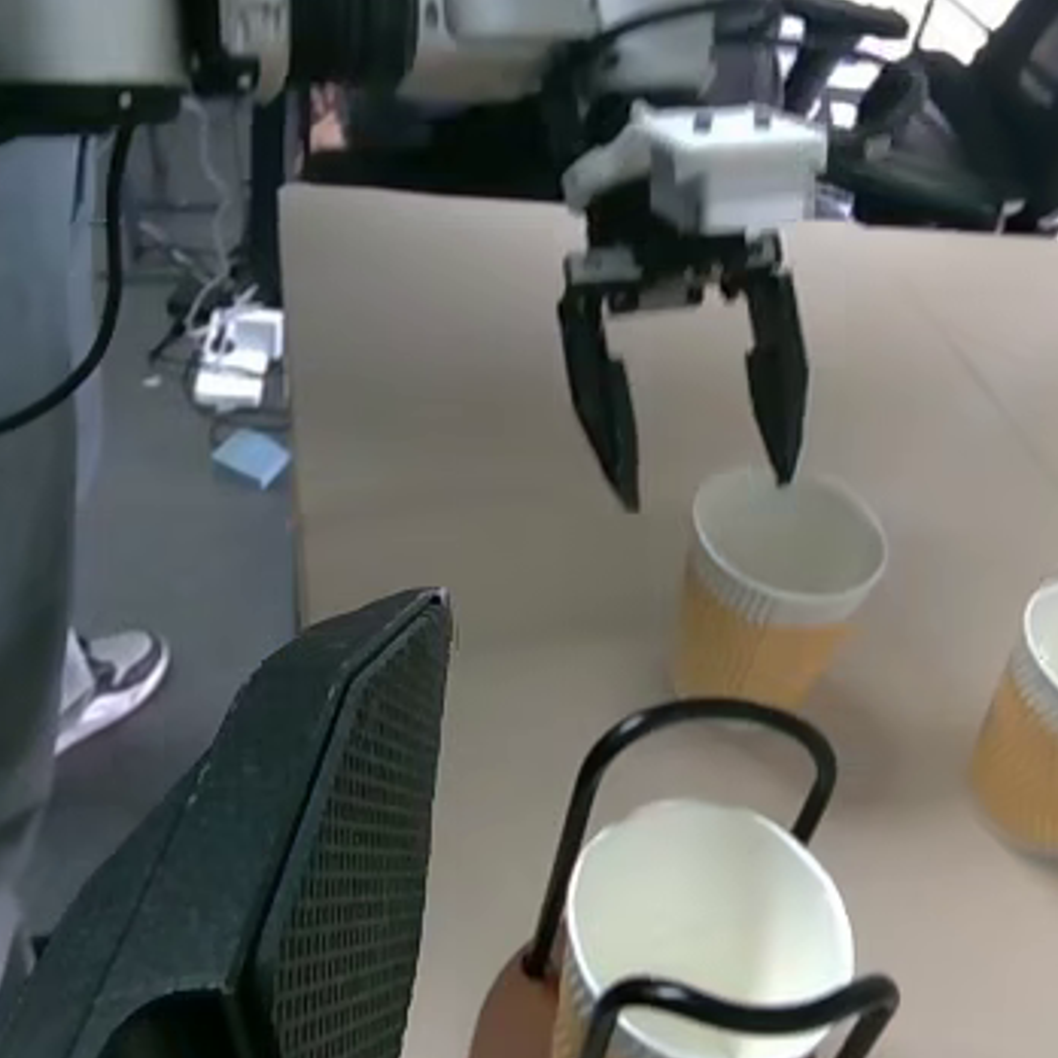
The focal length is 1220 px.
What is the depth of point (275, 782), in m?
0.07
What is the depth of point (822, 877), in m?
0.30
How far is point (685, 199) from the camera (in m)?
0.38
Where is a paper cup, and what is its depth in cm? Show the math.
Pixel: (776, 600)
Opposite edges: (686, 579), (861, 601)
Apparent size = √((861 − 686)² + (601 − 579)²) = 176 px
Actual size ≈ 6.1 cm
Distance from the camera = focal length × actual size ÷ apparent size = 1220 × 6.1 ÷ 176 = 42.3 cm
